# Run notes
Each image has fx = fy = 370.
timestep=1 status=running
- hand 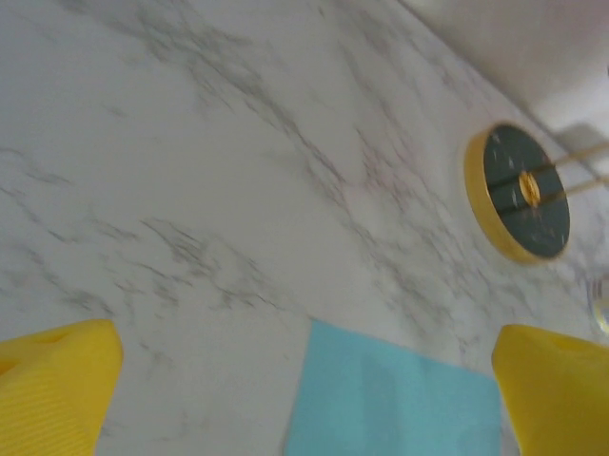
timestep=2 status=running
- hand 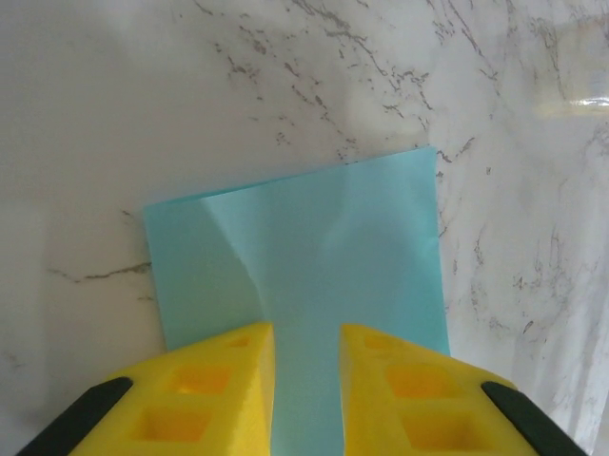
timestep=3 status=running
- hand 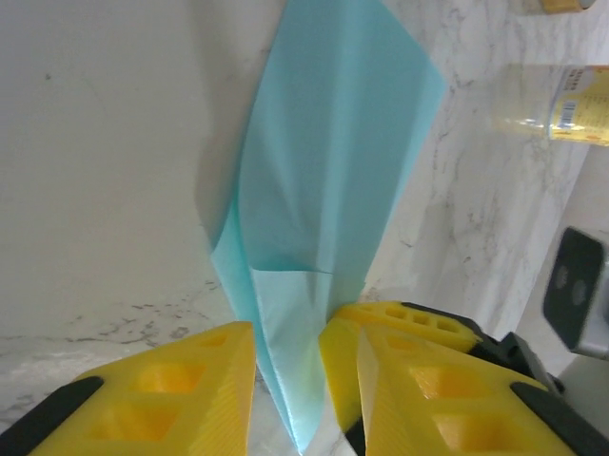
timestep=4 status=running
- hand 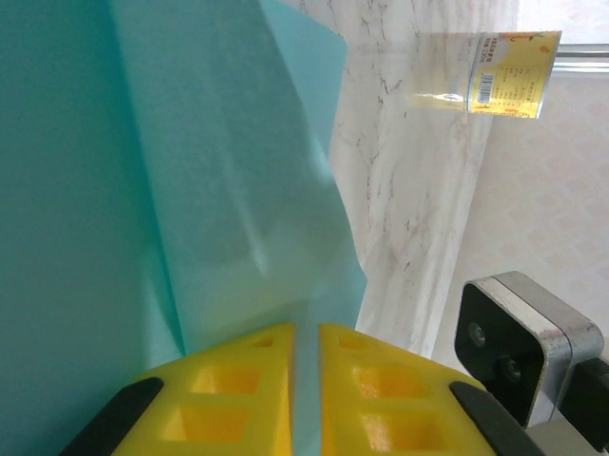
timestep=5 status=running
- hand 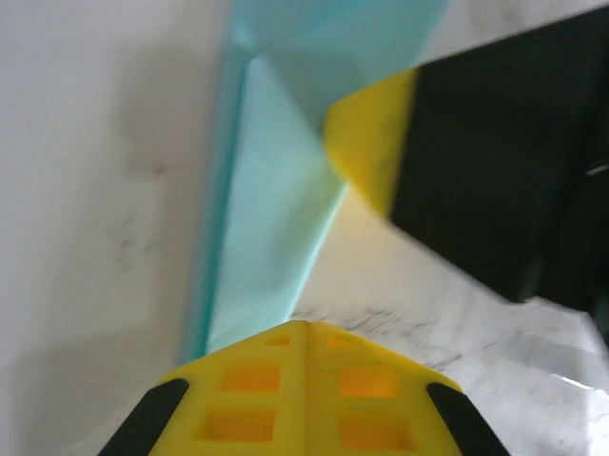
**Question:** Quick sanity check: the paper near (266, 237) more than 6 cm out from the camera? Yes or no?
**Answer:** yes

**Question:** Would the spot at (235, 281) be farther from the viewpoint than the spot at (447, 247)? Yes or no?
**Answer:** yes

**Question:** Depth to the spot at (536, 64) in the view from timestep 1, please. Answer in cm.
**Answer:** 41.9

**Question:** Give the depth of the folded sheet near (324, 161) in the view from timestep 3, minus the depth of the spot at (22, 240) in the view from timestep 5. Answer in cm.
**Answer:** 6.2

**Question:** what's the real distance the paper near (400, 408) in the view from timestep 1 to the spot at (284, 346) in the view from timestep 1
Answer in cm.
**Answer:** 10.2

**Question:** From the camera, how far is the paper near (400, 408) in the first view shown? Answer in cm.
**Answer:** 26.1

